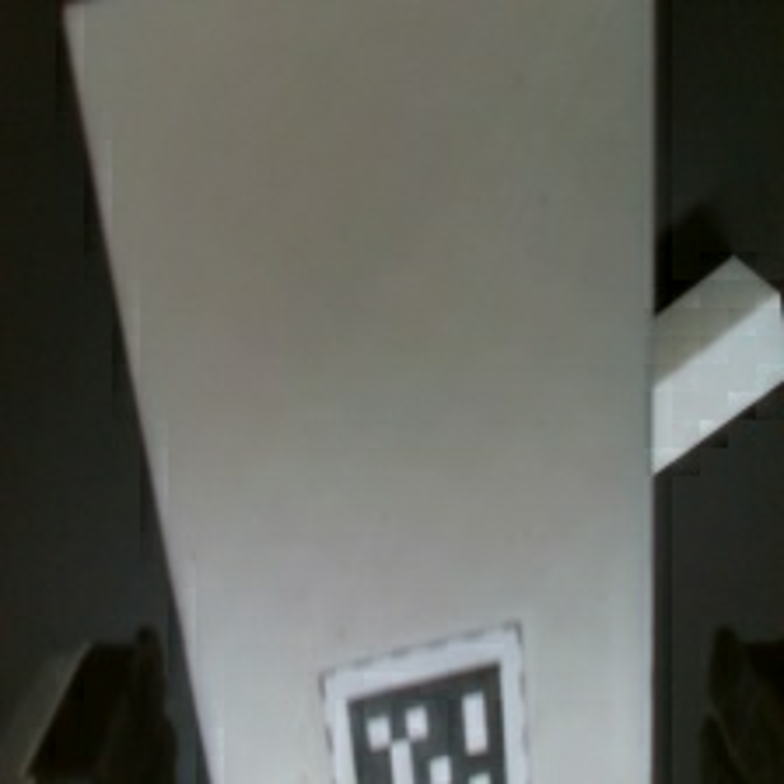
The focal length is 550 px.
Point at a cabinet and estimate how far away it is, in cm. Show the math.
Pixel: (386, 351)
Endpoints: (138, 391), (645, 391)
Span in pixels = 645 - 138 = 507 px
True span ≈ 5.7 cm
Depth = focal length * true span / span in pixels = 550 * 5.7 / 507 = 6.2 cm
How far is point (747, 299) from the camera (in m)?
0.21
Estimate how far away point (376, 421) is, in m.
0.06
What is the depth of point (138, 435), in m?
0.24
